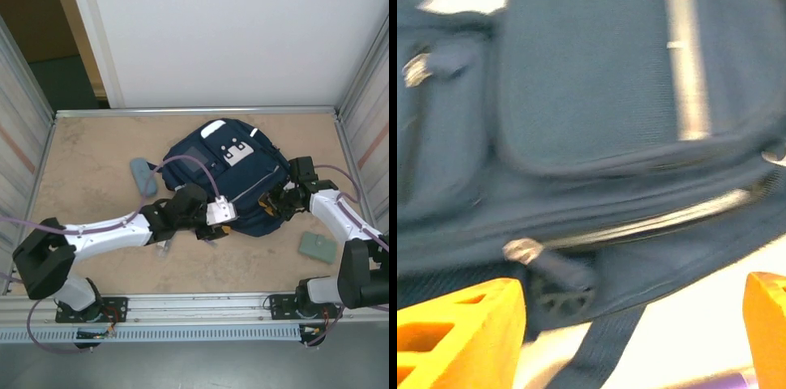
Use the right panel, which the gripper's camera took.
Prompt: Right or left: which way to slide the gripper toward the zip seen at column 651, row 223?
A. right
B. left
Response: A

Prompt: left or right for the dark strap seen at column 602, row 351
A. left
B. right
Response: A

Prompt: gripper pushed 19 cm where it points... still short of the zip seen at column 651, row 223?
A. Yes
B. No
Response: B

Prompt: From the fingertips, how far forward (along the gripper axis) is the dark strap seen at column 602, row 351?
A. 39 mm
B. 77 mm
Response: B

